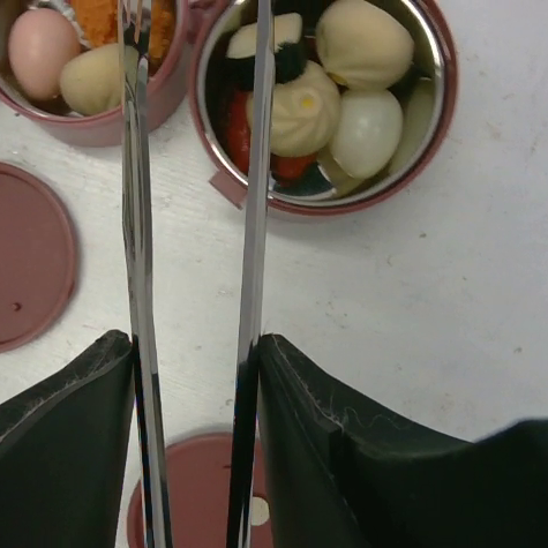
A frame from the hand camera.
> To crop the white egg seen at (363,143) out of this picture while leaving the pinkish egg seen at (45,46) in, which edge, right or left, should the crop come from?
Right
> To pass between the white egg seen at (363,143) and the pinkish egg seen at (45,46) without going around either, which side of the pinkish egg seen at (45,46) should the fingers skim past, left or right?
Right
